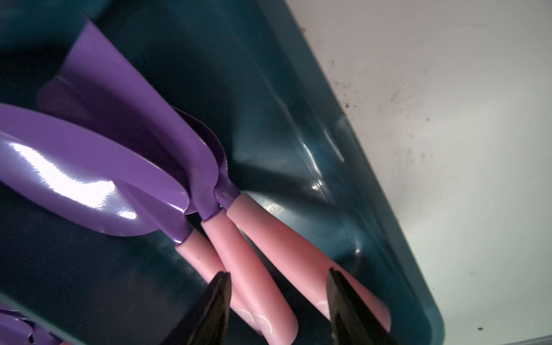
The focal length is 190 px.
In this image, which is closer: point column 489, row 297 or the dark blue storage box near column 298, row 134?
dark blue storage box near column 298, row 134
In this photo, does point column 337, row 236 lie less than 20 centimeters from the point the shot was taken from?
Yes.
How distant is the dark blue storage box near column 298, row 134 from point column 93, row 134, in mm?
100
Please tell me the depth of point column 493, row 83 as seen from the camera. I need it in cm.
10.6
